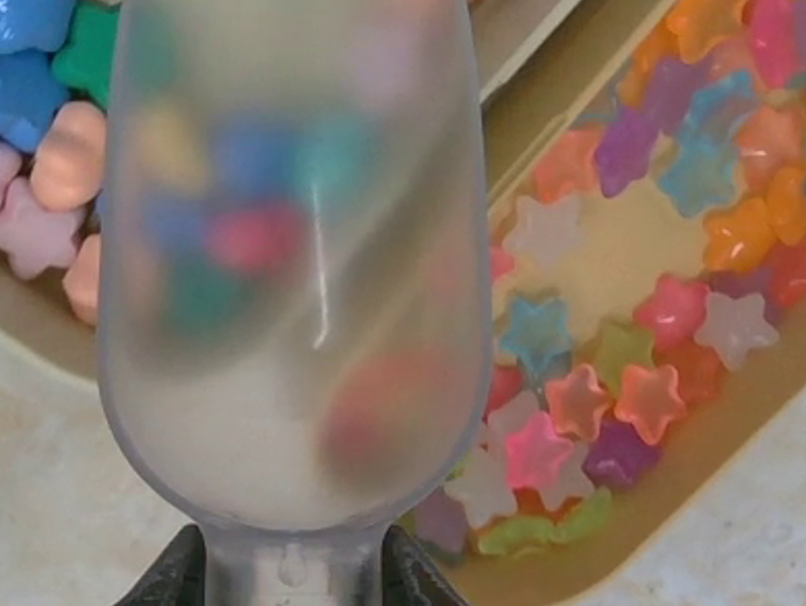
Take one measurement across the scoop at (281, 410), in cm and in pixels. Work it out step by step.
Physical size ≈ 5.5 cm
Opposite edges: (106, 410), (478, 410)
Size in pixels = 478 − 106 = 372 px
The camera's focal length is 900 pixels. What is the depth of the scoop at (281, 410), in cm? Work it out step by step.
Distance from the camera = focal length × physical size / size in pixels = 900 × 5.5 / 372 = 13.3 cm
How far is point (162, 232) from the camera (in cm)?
12.9
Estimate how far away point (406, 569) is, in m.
0.12
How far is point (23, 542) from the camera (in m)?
0.26
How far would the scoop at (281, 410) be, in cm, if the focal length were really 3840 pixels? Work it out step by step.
Distance from the camera = focal length × physical size / size in pixels = 3840 × 5.5 / 372 = 56.8 cm
